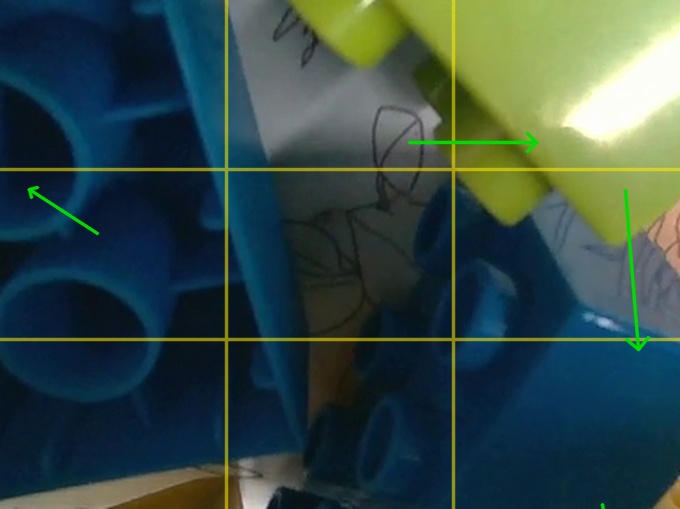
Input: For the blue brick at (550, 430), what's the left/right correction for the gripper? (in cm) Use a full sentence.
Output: Taken left-right from the claw, the blue brick at (550, 430) is located 0.9 centimetres to the right.
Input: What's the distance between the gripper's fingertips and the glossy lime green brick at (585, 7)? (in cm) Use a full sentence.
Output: The gap between the jaw tips and the glossy lime green brick at (585, 7) is about 7.4 centimetres.
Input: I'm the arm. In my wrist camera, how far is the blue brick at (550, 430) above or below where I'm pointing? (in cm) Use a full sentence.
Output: In the wrist view, the vertical jog that puts the tool tip in line with the blue brick at (550, 430) is 3.6 centimetres up.
